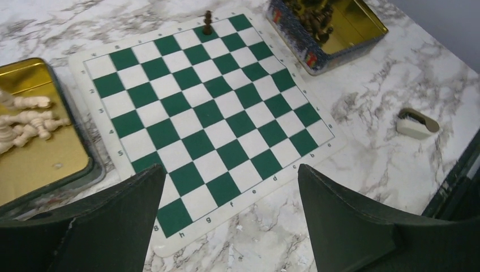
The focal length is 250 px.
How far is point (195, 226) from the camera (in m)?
0.315
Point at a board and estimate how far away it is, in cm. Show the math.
Position in the image: (205, 107)
Edge pixels: (112, 161), (284, 56)
Size in pixels = √((284 - 112)² + (161 - 56)²) = 202 px
Actual size ≈ 33.4 cm
Depth = focal length × actual size / size in pixels = 250 × 33.4 / 202 = 41.3 cm
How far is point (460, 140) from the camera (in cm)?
45.9
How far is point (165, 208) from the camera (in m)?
0.316
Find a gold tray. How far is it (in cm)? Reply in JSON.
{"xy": [39, 164], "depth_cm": 30.8}
